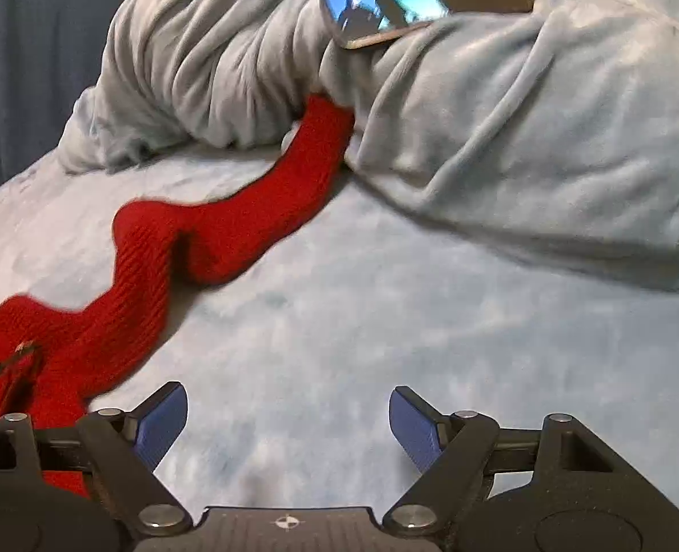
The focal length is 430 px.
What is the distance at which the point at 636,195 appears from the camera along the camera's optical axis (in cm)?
21.1

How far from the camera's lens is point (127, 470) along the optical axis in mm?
65

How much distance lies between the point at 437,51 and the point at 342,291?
0.18 meters

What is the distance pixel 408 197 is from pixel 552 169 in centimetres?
12.0

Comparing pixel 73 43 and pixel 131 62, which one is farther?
pixel 73 43

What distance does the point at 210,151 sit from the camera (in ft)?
1.90

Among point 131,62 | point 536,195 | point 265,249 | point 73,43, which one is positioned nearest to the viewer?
point 536,195

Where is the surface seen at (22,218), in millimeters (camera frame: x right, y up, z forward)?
(-598, 117, 647)

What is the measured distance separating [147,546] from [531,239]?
0.28 meters

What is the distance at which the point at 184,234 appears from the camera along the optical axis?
1.047ft

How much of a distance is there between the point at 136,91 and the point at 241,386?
467 millimetres

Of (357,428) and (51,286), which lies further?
(51,286)

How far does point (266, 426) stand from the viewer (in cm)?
23.3

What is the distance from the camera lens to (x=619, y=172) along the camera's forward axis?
21.5cm

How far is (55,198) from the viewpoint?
662 mm

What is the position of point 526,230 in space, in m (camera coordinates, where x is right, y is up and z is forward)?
(0.125, 0.031, 0.264)

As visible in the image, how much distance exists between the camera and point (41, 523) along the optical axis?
1.71 inches

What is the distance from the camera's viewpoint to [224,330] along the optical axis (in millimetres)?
299

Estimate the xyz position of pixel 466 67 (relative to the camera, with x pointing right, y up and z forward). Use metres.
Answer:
(0.087, 0.137, 0.252)

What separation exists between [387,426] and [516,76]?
22.9 centimetres

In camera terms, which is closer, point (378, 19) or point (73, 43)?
point (378, 19)

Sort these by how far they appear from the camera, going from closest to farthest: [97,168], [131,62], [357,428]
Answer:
[357,428]
[131,62]
[97,168]

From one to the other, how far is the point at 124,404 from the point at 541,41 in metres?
0.39
